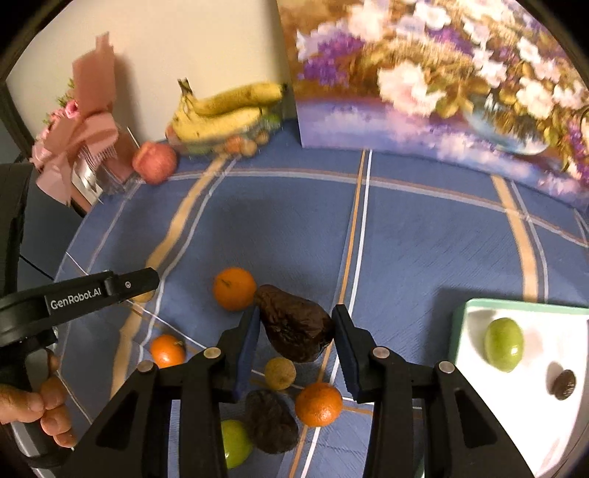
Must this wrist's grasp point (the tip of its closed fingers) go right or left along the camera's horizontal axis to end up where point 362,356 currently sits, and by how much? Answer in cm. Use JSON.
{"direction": "right", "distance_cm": 2.4}

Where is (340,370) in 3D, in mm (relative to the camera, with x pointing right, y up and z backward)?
(37, -95, -160)

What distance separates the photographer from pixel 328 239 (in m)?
0.219

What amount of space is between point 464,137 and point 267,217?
283 mm

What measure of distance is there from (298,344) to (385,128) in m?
0.279

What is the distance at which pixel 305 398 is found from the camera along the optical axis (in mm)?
133

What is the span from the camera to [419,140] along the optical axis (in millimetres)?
241

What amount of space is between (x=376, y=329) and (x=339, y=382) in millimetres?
53

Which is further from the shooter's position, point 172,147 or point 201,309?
point 172,147

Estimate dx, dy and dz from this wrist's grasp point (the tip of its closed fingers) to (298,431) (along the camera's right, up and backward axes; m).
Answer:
(0.003, -0.105, -0.007)

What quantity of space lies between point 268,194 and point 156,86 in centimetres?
39.7

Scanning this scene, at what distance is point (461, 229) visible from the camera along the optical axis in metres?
0.191

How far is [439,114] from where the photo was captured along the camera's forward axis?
20.2 cm

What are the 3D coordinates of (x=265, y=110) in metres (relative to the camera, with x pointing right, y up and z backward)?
(-0.041, 0.215, -0.293)

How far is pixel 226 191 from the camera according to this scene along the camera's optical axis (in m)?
0.290

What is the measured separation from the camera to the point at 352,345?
0.258 feet

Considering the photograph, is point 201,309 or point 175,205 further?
point 175,205

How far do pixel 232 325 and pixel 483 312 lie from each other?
0.762 ft

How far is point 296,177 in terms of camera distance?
27.4 cm

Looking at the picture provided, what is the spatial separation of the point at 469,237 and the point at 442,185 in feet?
0.260

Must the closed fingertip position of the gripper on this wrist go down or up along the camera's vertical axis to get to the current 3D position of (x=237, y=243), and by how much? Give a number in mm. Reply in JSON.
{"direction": "up", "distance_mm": 46}

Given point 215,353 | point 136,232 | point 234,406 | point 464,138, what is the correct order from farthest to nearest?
point 136,232 > point 464,138 > point 234,406 > point 215,353

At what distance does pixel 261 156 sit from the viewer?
0.318m

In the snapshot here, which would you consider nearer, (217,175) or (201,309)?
(201,309)

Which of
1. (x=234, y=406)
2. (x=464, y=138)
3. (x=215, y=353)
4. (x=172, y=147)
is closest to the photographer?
(x=215, y=353)

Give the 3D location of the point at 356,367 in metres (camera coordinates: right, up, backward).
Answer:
(0.022, -0.040, -0.069)

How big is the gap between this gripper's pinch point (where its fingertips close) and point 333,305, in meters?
0.068
